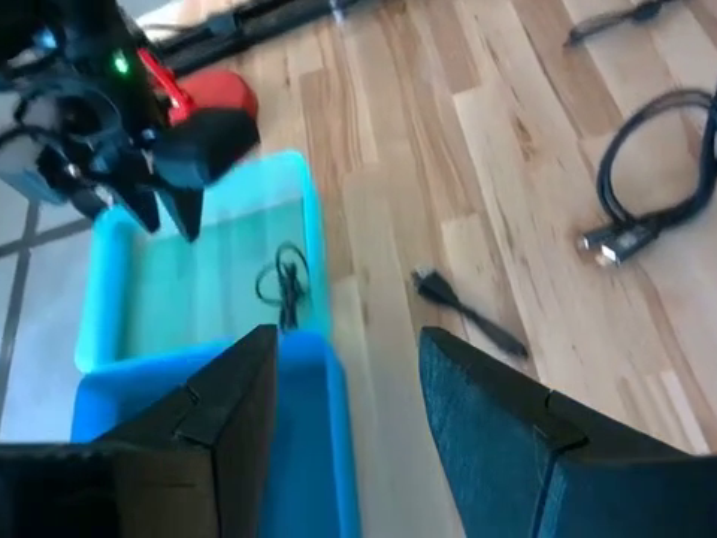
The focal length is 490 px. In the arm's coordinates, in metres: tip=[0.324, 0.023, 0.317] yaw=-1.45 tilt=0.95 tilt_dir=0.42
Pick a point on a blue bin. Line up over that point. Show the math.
Blue bin: at (311, 505)
Going straight down, the gripper lands at: (488, 501)
Error right in the image ≈ -0.142 m
Error up in the image ≈ 0.003 m
Image right, in the arm's axes = (cos(yaw), sin(yaw)) = (cos(-1.45), sin(-1.45)) = (0.121, -0.993)
Image up, in the arm's axes = (-sin(yaw), cos(yaw)) = (0.993, 0.121)
Move = error right · image right + error up · image up = -0.142 · (0.121, -0.993) + 0.003 · (0.993, 0.121) = (-0.014, 0.141) m
Goal = tip + move = (0.324, 0.023) + (-0.014, 0.141) = (0.310, 0.164) m
Distance to move = √((-0.014)² + 0.141²) = 0.142 m
Already lined up (within 0.02 m)? 0.142 ≥ 0.02, so no
